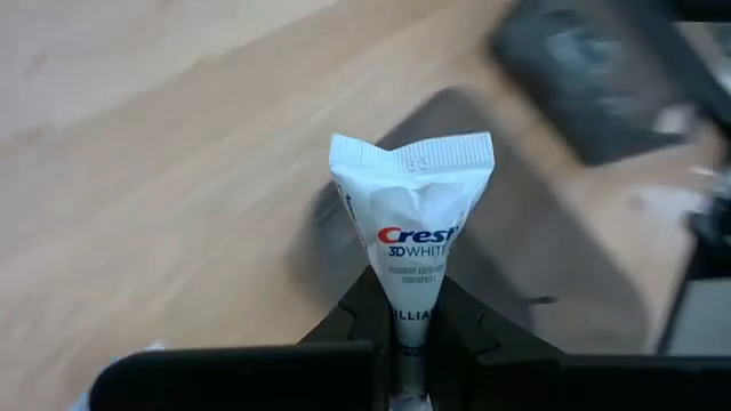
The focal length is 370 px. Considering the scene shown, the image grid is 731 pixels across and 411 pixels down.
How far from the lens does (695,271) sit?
1.376ft

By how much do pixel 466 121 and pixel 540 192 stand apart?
0.320 ft

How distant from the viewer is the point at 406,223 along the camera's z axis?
0.076 metres

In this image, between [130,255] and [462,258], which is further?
[462,258]

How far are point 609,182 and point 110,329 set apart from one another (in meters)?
0.451

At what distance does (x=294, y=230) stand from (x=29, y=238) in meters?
0.131

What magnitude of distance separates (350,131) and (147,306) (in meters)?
0.169

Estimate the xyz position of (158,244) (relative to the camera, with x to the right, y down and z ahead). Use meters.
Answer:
(-0.115, 0.019, 0.201)

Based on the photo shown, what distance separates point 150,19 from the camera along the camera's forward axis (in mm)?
231

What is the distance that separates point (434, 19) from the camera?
0.345 metres

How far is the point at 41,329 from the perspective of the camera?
0.564ft

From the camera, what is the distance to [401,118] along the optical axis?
0.296 metres

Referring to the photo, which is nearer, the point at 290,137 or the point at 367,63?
the point at 290,137

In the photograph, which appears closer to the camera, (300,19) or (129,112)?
(129,112)

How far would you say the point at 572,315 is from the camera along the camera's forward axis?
1.044ft

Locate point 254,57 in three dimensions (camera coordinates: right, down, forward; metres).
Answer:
(-0.079, -0.105, 0.255)

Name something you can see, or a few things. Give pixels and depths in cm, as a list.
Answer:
- toothpaste tube (411, 233): 7.6 cm

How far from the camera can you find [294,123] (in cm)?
25.4
